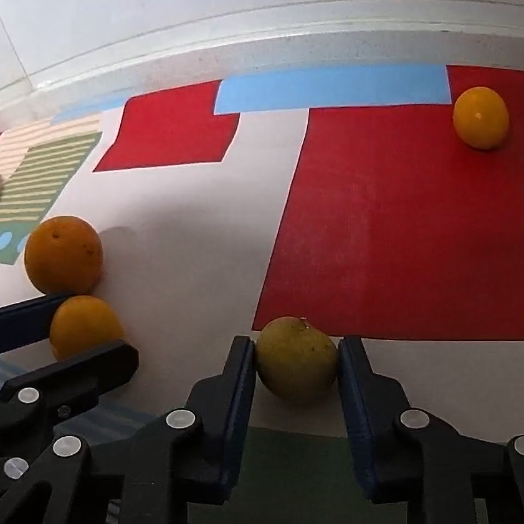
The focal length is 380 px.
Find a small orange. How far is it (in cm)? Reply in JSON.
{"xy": [481, 120], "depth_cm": 17.2}
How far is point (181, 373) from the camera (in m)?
0.135
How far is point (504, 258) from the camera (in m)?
0.143
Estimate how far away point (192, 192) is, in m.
0.206
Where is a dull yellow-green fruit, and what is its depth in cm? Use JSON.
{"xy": [298, 360], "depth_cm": 10.7}
